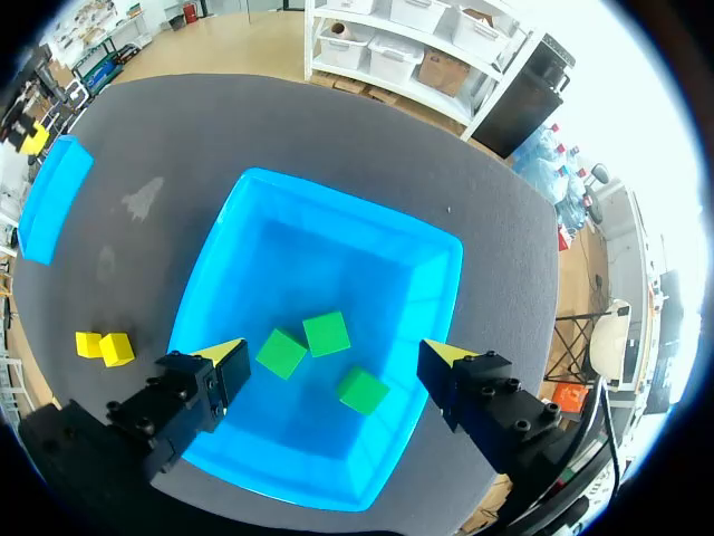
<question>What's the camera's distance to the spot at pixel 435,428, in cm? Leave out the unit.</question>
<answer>18.3</answer>
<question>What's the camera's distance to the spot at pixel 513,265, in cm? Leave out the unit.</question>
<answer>23.5</answer>
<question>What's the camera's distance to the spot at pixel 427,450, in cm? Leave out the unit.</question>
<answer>17.7</answer>
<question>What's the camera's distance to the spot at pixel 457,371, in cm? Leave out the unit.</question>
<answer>7.0</answer>
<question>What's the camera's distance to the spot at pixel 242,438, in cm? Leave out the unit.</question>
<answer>16.3</answer>
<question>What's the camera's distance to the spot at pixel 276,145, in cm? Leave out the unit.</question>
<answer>24.1</answer>
